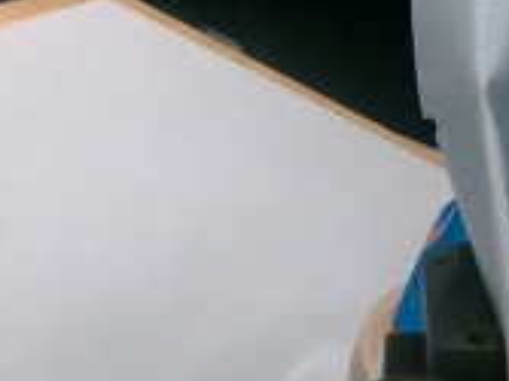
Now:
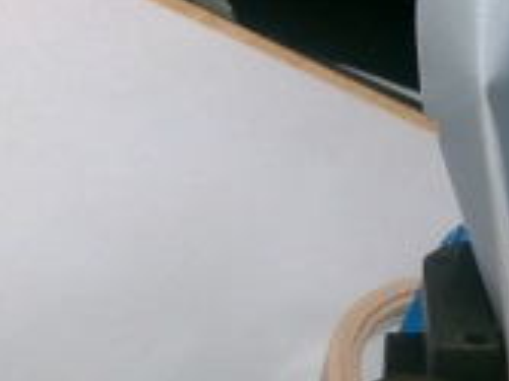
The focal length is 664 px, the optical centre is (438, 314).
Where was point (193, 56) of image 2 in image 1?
[226, 89]
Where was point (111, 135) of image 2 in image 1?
[151, 154]
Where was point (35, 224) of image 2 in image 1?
[80, 227]
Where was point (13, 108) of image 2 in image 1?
[63, 125]
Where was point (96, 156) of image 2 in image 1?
[137, 172]
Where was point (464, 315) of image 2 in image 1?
on the gripper
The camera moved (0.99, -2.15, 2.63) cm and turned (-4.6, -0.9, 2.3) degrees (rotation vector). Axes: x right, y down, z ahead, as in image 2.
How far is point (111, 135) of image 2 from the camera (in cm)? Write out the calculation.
In image 1: (151, 154)
Lens distortion: small
Corrected for the turn = (151, 154) rotated by (4.6, 0.9, -2.3) degrees = (150, 109)
Parallax in x = 150 − 111 = 39 px
Pixels from centre = 150 − 438 = -288 px
Depth = (focal length × move right − pixels from centre × move ahead) / parallax = (664 × 0.99 − (-288) × 2.63) / 39 = (657.36 − (-757.44)) / 39 = 1414.8 / 39 = 36.3 cm
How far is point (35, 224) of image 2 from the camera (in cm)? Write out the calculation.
In image 1: (80, 227)
Lens distortion: small
Corrected for the turn = (80, 227) rotated by (4.6, 0.9, -2.3) degrees = (85, 187)
Parallax in x = 85 − 35 = 50 px
Pixels from centre = 85 − 438 = -353 px
Depth = (focal length × move right − pixels from centre × move ahead) / parallax = (664 × 0.99 − (-353) × 2.63) / 50 = (657.36 − (-928.39)) / 50 = 1585.75 / 50 = 31.7 cm
